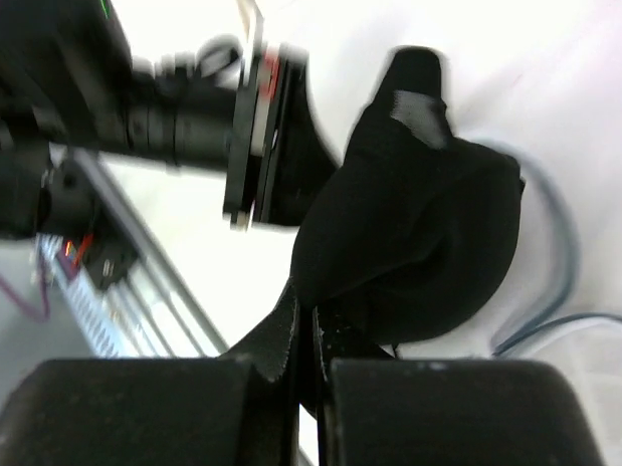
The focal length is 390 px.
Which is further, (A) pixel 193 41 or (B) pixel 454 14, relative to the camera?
(A) pixel 193 41

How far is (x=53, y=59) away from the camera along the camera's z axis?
0.155 meters

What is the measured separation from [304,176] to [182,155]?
0.069 meters

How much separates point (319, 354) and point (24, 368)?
0.561m

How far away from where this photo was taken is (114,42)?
17.5cm

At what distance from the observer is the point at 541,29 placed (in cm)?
30.1

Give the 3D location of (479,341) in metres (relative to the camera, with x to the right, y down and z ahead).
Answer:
(0.124, 0.080, 0.287)

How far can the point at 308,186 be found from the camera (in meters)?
0.233

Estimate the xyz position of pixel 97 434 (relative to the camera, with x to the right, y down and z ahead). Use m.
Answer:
(-0.017, 0.016, 0.030)

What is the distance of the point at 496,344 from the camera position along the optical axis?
0.926 ft

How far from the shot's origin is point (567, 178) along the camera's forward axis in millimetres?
279

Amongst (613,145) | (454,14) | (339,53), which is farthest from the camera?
(339,53)

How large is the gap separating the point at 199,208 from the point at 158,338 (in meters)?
0.144

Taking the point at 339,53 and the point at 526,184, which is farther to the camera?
the point at 339,53

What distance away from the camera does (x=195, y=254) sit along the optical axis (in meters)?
0.408

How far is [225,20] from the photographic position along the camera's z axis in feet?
1.444

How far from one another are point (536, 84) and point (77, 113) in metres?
0.310
